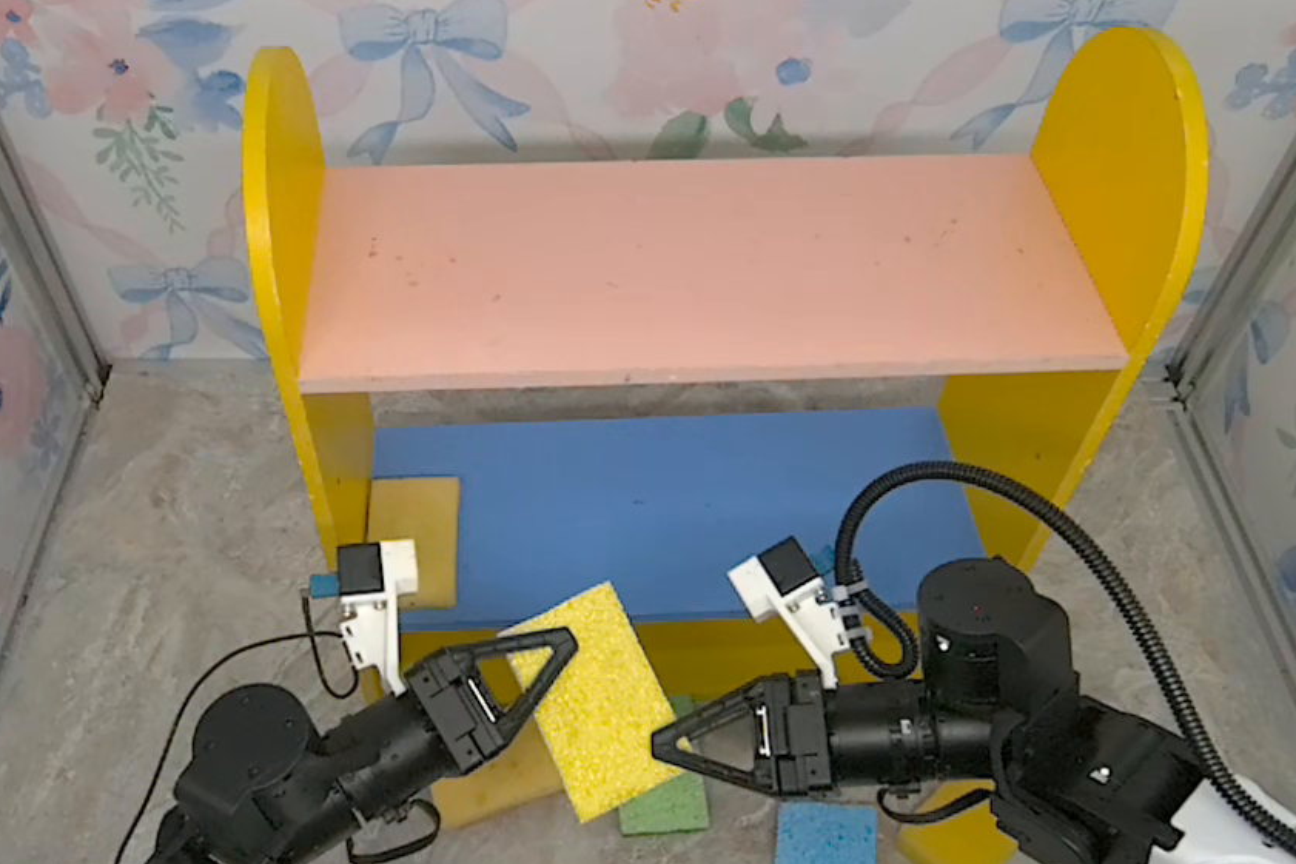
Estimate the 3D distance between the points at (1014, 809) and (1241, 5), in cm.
75.5
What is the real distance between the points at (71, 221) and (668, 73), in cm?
59.2
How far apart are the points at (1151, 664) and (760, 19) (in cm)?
65.5
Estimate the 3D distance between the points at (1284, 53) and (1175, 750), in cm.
73.0
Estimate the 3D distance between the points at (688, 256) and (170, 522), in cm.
62.3
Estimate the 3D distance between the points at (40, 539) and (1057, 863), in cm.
97.8
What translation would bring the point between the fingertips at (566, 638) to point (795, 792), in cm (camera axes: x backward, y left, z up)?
7.9, -12.3, -7.2
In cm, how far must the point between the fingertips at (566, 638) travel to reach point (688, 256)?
25.2
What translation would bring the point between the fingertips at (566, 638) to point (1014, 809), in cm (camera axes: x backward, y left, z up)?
11.6, -22.5, -7.0
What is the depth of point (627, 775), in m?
0.660
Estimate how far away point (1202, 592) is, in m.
1.061
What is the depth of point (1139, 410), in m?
1.209
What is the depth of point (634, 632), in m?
0.686
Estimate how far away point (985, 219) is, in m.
0.757
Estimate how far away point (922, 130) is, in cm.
105.2
